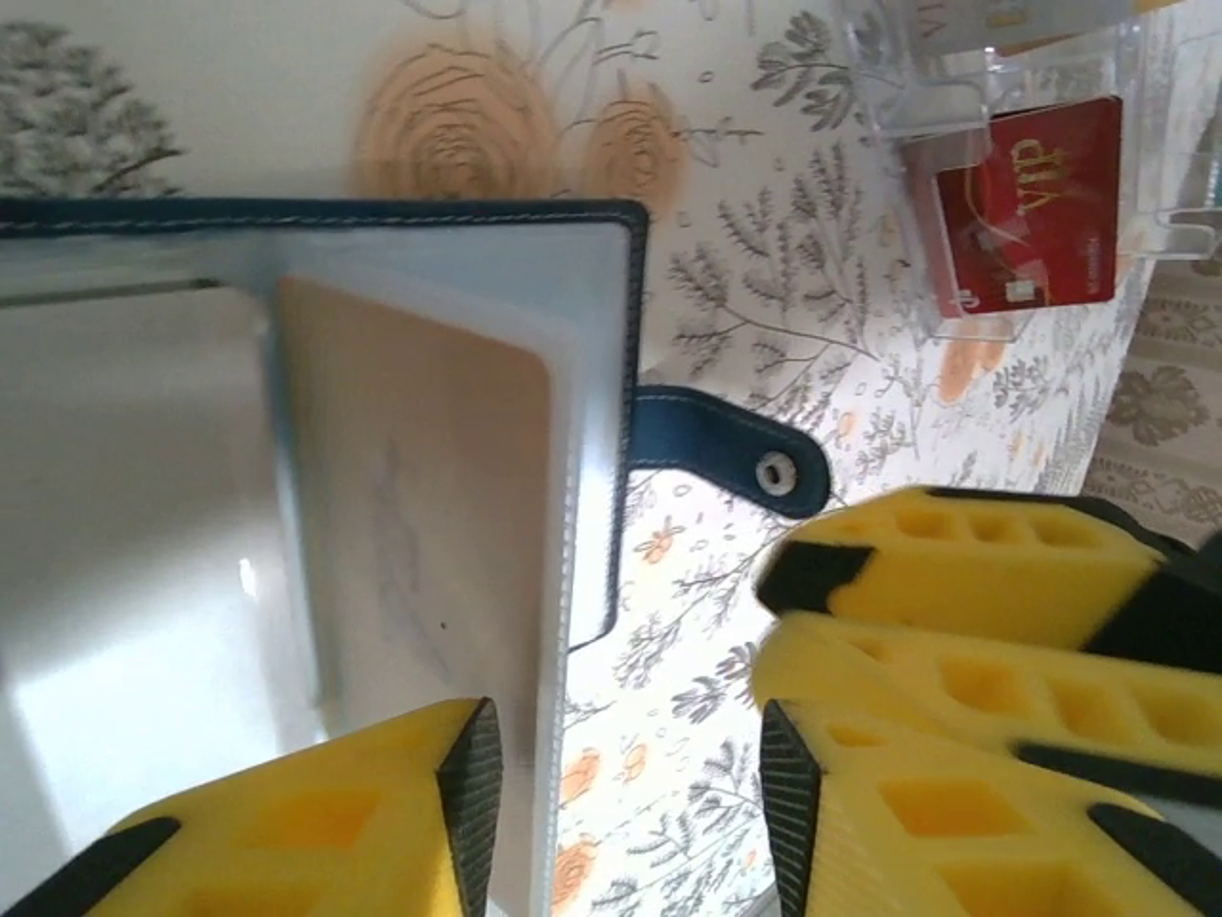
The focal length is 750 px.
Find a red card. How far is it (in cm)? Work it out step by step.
Pixel: (1020, 224)
Edge pixels: (919, 218), (1117, 198)
Size in the image = √((1117 - 919)² + (218 - 198)²) = 199 px
True size ≈ 5.7 cm
Distance from the camera = focal length × true size / size in the image = 750 × 5.7 / 199 = 21.5 cm
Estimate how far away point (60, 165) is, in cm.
8.9
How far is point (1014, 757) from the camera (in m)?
0.086
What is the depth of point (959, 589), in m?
0.128
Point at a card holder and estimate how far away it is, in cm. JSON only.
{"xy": [325, 440], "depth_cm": 10.9}
